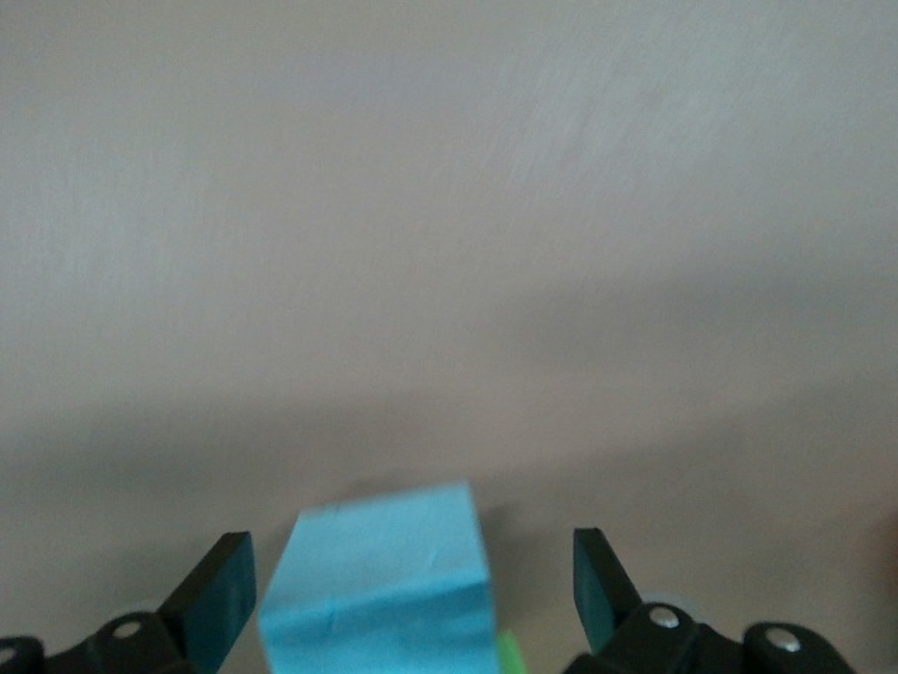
How far do the arm's fingertips sit from the light blue block near (379, 576)?
1.1 inches

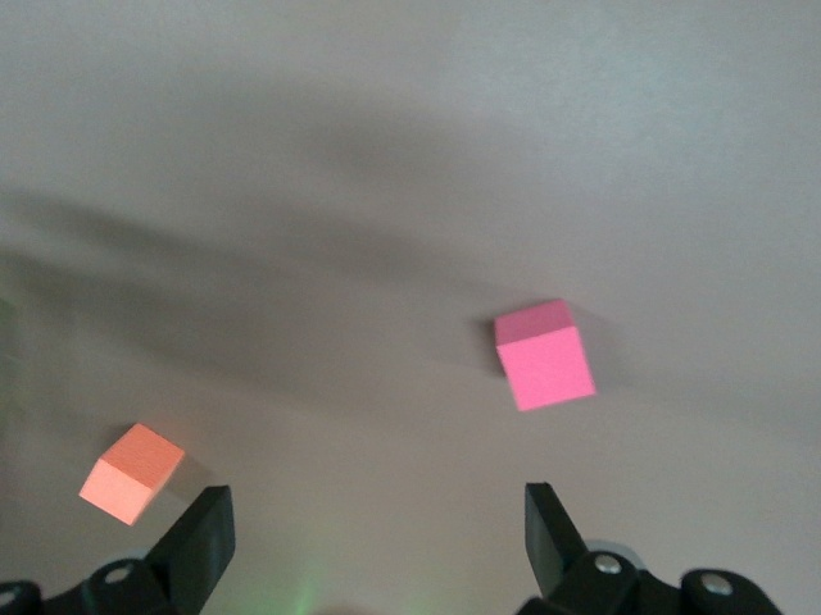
How far do the arm's fingertips sit from the red cube near (543, 356)?
9.3 inches

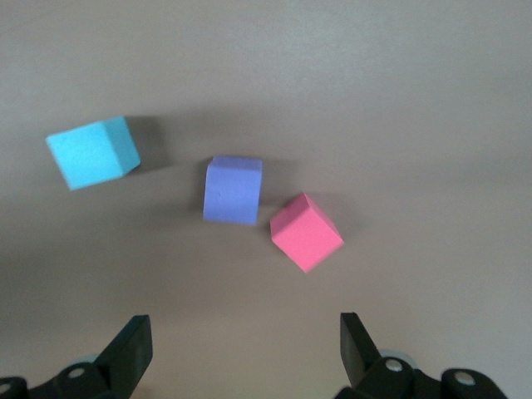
How far do the arm's fingertips sit from the red cube?
8.4 inches

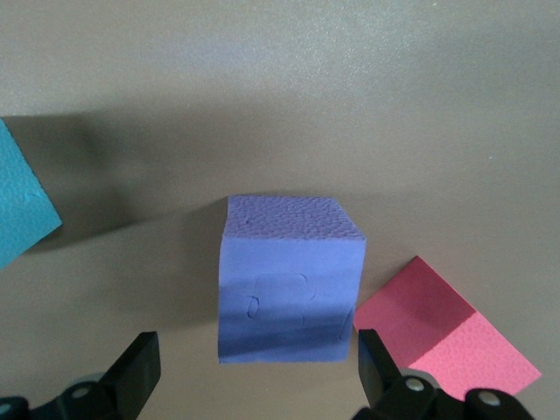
How far do the arm's fingertips sit from the red cube near (442, 338)?
3.4 inches

